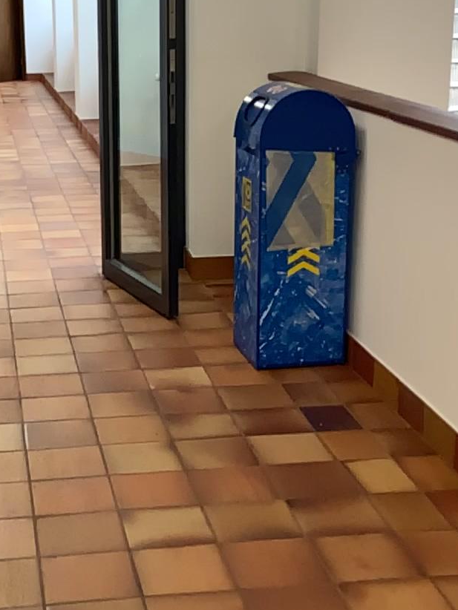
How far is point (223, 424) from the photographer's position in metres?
4.12

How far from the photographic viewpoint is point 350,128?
14.7 feet

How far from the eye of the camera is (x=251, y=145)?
4.66 meters

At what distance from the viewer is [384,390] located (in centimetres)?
440

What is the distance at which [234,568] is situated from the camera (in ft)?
10.2

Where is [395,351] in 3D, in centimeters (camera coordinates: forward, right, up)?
(435, 60, -17)

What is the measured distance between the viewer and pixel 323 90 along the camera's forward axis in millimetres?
4605

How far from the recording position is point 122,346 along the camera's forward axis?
489 centimetres

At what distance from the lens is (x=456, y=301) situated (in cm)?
377

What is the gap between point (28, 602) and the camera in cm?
291
